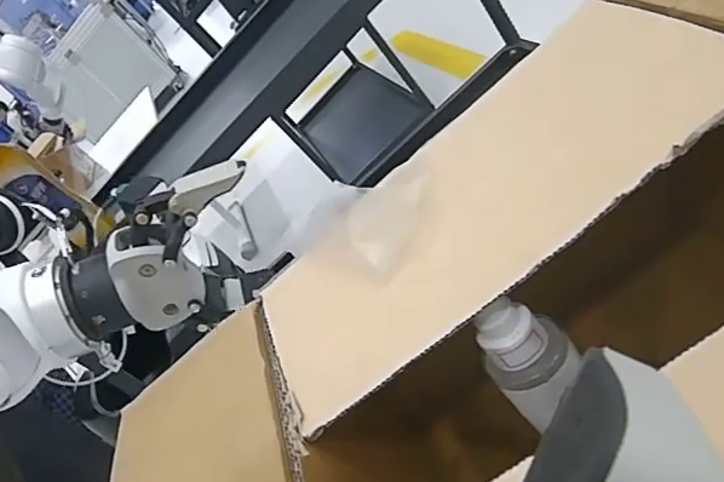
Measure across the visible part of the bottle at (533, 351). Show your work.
Actual size ≈ 3.7 cm
Edges: (497, 384), (560, 328)
Size in pixels = sqrt((560 - 497)^2 + (384 - 328)^2) = 84 px
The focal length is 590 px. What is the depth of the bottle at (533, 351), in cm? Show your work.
Distance from the camera = focal length * actual size / size in pixels = 590 * 3.7 / 84 = 26.0 cm
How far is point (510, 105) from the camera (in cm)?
27.9
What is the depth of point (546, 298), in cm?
32.3
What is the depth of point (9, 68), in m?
1.20
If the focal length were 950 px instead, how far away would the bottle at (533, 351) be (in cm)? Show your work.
Distance from the camera = focal length * actual size / size in pixels = 950 * 3.7 / 84 = 41.8 cm
